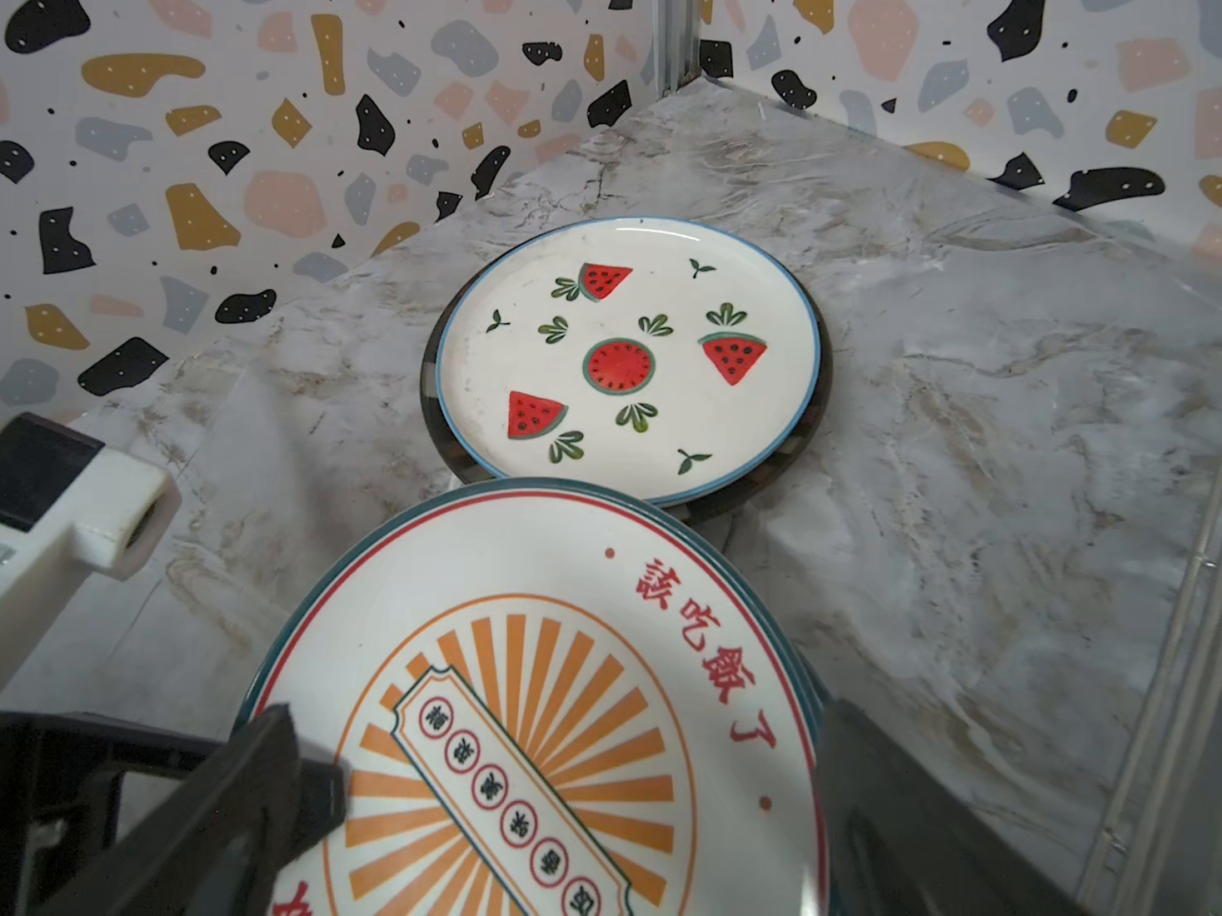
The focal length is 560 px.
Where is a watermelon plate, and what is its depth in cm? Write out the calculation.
Pixel: (628, 359)
Endpoints: (583, 366), (655, 366)
Apparent size = 655 − 583 = 72 px
True size ≈ 4.0 cm
Depth = focal length × true size ÷ apparent size = 560 × 4.0 ÷ 72 = 31.1 cm
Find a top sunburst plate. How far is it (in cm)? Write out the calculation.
Pixel: (551, 609)
Endpoints: (246, 697), (822, 697)
Apparent size = 822 − 246 = 576 px
True size ≈ 18.4 cm
Depth = focal length × true size ÷ apparent size = 560 × 18.4 ÷ 576 = 17.9 cm
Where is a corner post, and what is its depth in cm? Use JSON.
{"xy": [676, 2], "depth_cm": 54.2}
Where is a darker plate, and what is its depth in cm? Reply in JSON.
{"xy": [809, 424], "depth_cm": 26.3}
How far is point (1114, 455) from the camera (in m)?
0.264
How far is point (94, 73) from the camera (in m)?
0.352
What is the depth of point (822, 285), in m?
0.357
